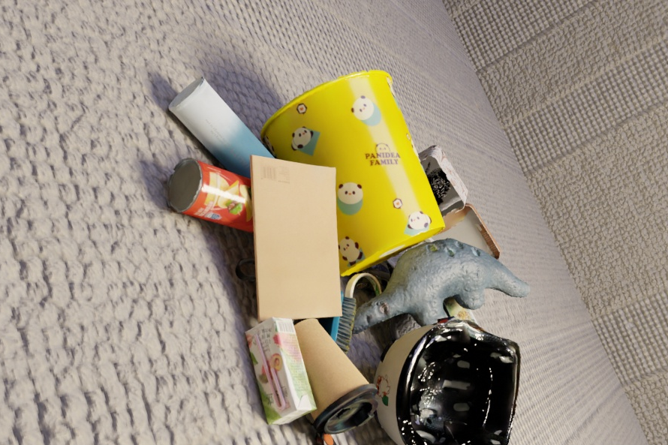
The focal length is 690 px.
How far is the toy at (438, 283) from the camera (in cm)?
114.3
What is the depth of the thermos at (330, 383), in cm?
88.3
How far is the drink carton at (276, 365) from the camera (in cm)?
84.4
